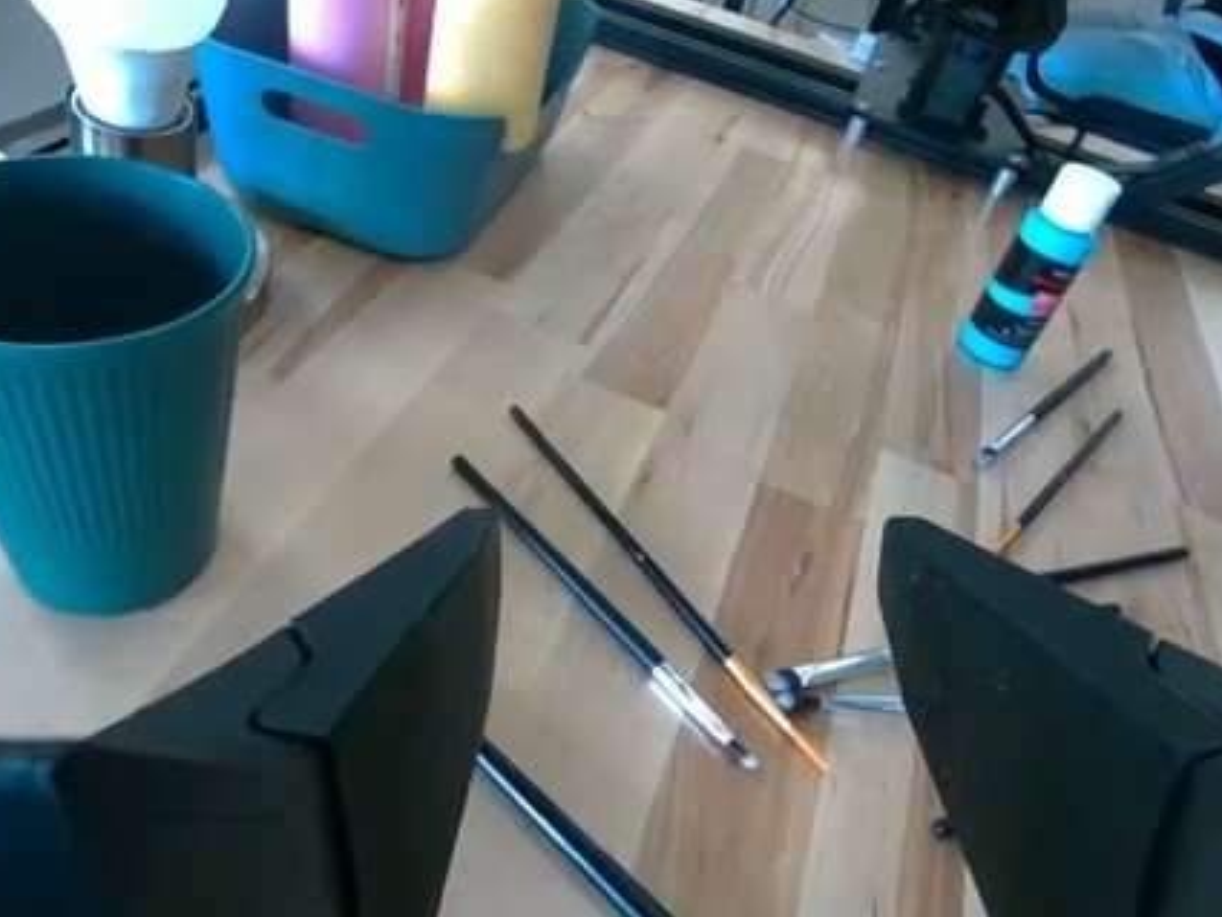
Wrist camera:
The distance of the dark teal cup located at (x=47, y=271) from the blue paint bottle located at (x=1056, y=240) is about 40 centimetres.
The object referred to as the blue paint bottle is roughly 10 centimetres long.
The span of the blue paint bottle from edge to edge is 3 centimetres.
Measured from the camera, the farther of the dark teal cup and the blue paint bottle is the blue paint bottle.
